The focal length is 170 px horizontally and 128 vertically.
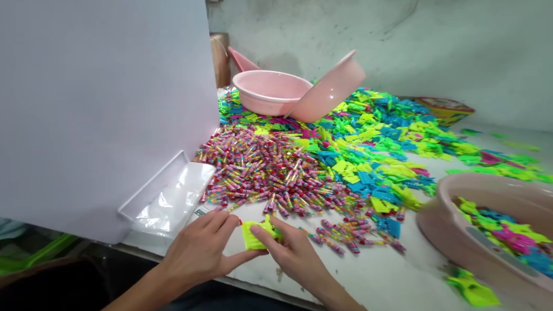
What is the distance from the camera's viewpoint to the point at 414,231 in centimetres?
45.6

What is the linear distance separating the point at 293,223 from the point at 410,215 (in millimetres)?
314

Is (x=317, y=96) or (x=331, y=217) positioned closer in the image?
(x=331, y=217)

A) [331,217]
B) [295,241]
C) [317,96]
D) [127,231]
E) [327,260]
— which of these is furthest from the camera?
[317,96]

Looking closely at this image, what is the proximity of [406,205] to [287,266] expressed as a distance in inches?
18.18

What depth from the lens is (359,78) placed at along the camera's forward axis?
2.114 ft

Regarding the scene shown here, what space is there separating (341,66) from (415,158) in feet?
1.729

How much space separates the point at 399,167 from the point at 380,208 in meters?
0.283

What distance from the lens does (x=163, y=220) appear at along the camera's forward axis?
0.951 ft

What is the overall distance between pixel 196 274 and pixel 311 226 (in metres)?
0.289

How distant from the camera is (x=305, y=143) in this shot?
0.569 meters

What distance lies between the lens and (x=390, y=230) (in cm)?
43.8

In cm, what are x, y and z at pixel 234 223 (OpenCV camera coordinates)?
(-6.0, 12.9, 22.3)

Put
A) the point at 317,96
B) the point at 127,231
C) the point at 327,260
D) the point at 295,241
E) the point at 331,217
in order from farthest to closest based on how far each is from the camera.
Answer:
the point at 317,96 > the point at 331,217 > the point at 327,260 > the point at 127,231 > the point at 295,241

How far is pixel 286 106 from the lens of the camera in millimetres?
682

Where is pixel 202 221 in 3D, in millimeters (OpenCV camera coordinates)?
(-105, 125, 214)

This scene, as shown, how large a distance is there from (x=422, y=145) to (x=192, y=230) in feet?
3.062

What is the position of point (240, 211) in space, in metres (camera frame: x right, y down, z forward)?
(-0.089, 0.187, 0.393)

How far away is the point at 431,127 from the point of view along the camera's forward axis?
0.890 m

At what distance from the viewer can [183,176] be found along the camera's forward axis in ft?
1.321

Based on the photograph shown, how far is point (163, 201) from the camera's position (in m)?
0.327
